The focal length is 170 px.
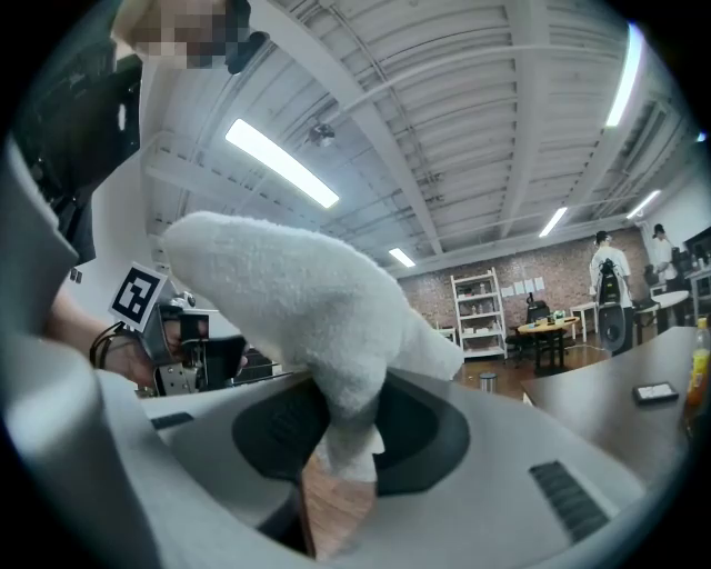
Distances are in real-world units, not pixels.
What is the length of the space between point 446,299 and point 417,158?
11.599ft

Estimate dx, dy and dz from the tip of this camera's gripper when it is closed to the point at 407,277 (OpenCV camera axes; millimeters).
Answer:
(1583, -204, 4801)

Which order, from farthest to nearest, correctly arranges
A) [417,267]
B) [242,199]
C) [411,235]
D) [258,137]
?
[417,267]
[411,235]
[242,199]
[258,137]

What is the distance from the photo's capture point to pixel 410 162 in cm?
182.0

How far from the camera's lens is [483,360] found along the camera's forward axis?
293.8 centimetres

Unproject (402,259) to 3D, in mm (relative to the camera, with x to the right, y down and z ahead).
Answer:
(1033, -491, 3513)

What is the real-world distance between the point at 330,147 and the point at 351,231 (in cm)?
197.2

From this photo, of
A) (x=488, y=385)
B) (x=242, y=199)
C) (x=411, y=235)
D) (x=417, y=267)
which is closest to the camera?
(x=488, y=385)

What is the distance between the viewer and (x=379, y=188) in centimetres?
228.4

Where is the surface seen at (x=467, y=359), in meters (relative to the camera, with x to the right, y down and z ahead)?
(2.659, 1.828, 3.329)

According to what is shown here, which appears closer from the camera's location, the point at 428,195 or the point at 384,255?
the point at 428,195

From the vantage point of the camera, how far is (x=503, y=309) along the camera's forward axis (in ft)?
10.698

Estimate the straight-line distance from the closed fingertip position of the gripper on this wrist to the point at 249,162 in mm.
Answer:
2465

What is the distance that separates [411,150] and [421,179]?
0.542m

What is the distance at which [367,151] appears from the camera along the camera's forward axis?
65.71 inches

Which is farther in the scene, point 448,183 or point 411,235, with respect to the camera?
point 411,235

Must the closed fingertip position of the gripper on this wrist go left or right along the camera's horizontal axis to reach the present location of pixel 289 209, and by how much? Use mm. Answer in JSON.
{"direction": "left", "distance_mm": 1091}

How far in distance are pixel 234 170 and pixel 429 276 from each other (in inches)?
189.69

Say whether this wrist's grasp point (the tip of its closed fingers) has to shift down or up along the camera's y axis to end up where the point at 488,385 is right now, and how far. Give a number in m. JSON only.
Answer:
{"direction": "down", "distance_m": 1.213}

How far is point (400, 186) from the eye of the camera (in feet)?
5.997

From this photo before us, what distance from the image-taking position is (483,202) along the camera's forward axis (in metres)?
2.503

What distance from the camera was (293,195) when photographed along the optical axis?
227.9cm

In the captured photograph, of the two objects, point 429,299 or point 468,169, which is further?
point 429,299

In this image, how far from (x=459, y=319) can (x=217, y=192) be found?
500.2 cm

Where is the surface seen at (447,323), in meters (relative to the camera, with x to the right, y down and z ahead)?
(2.421, 1.092, 4.005)

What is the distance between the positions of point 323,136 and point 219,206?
7.521ft

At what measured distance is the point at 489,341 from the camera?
3322 mm
